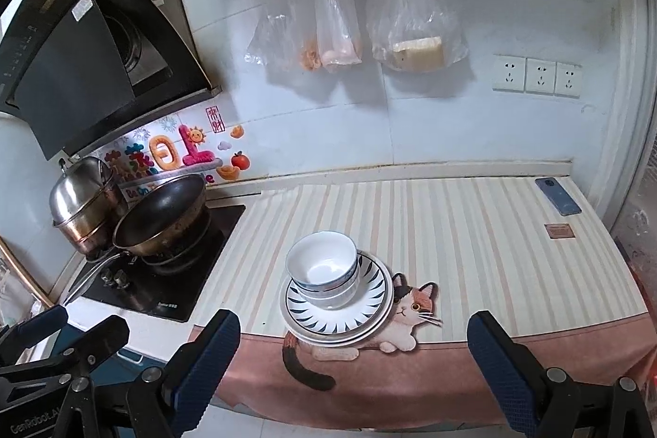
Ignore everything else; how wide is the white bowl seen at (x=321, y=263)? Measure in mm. 118
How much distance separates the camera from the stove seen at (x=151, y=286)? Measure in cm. 64.2
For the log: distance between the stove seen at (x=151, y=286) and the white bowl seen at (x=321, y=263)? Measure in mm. 521
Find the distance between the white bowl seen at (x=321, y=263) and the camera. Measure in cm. 50.9
